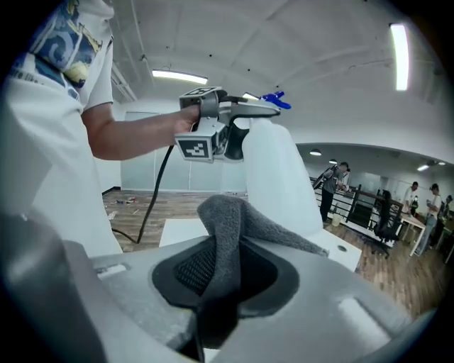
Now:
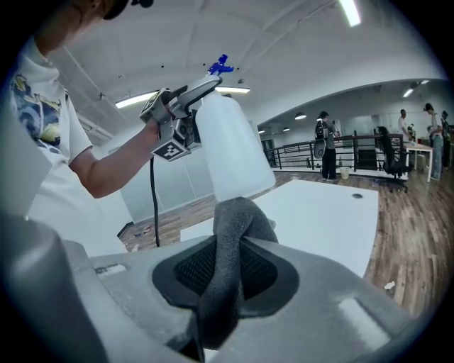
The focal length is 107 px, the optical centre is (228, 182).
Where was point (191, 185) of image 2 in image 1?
[189, 175]
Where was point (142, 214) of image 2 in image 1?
[131, 183]
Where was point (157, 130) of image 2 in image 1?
[195, 121]
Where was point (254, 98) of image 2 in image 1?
[280, 120]
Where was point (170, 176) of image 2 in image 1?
[174, 159]
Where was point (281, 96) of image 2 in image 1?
[306, 127]
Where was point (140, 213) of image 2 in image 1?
[130, 182]
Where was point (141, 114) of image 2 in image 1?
[184, 96]
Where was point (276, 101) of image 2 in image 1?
[299, 130]
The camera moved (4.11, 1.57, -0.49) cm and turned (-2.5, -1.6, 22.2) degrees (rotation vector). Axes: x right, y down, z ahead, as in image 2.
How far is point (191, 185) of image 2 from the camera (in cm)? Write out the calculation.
In image 1: (189, 175)
Lens distortion: small
Without the rotation = (189, 175) rotated by (2.5, 1.6, -22.2) degrees = (192, 185)
Disparity in x = 192 - 191 = 1 px, too small to triangulate
Depth: about 326.4 cm
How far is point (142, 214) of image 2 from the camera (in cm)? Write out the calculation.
In image 1: (131, 183)
Lens distortion: too large to triangulate
Depth: about 267.9 cm
